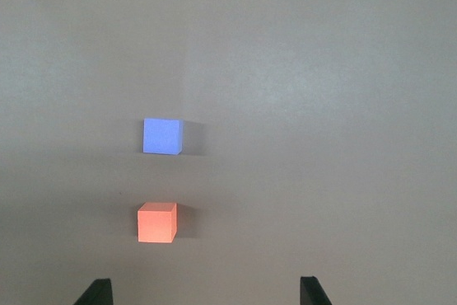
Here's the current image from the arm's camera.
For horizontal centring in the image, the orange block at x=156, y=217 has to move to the right.
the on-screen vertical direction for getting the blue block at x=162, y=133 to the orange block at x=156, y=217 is down
